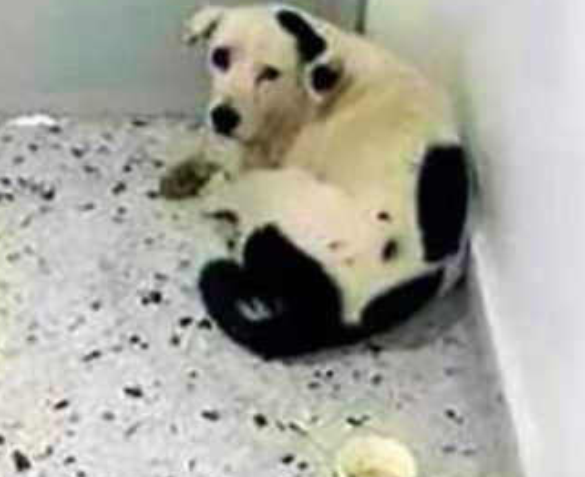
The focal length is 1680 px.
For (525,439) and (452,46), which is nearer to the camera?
(525,439)

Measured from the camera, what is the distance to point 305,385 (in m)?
1.85

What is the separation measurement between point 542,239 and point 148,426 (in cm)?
47

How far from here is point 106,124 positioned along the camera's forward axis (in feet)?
7.22

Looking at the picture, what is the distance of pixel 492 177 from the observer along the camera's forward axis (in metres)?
1.88

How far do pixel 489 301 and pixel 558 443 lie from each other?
0.30 metres

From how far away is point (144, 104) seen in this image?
2.20 meters

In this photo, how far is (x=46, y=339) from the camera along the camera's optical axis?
6.20 ft

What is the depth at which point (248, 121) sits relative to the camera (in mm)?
1942

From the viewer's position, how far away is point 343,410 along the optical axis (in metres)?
1.83

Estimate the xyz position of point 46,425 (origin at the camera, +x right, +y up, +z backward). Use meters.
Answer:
(-0.26, -0.20, -1.79)

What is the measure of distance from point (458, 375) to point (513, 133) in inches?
11.4

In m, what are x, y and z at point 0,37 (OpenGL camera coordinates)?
(-0.36, 0.25, -2.10)

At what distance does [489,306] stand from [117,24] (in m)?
0.60

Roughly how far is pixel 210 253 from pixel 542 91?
1.74ft

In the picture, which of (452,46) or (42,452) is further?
(452,46)

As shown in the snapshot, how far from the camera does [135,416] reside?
5.92 feet

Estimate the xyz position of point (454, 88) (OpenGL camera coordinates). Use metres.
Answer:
(0.20, 0.19, -2.10)

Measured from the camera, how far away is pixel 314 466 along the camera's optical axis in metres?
1.76

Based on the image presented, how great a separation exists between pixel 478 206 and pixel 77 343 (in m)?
0.49
